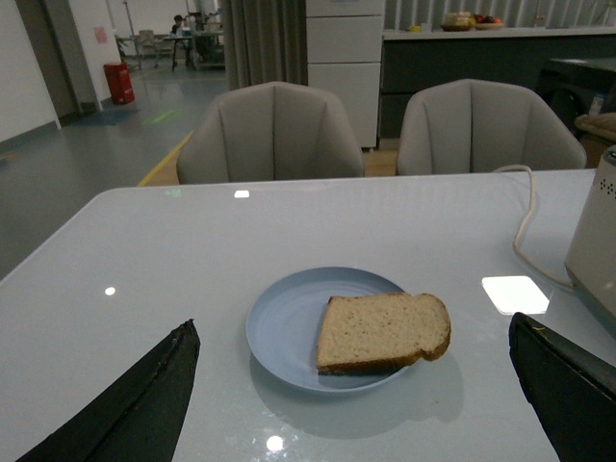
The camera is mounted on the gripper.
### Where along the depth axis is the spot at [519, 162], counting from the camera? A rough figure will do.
1006 mm

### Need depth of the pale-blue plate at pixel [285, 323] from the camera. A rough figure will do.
460 mm

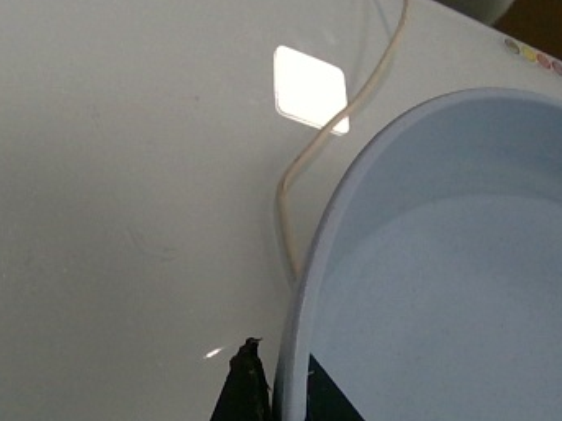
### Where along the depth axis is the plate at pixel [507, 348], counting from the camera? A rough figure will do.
155 mm

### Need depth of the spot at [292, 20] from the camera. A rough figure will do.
613 mm

